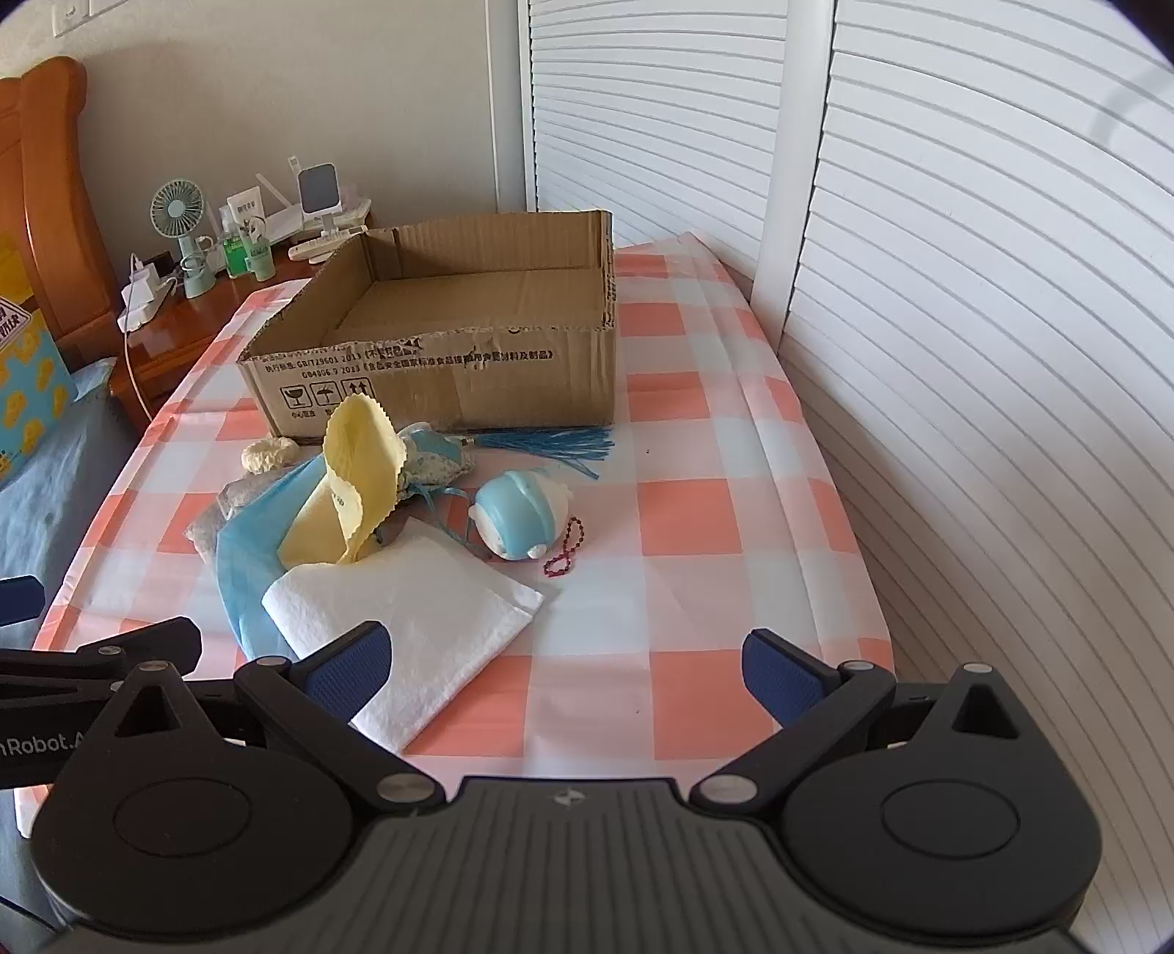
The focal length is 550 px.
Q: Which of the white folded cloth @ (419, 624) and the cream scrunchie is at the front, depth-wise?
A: white folded cloth
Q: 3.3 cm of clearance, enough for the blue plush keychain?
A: no
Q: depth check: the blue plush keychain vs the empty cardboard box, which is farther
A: empty cardboard box
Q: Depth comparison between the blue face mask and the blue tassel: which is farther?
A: blue tassel
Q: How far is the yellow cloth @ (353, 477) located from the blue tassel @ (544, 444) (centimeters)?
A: 13.7
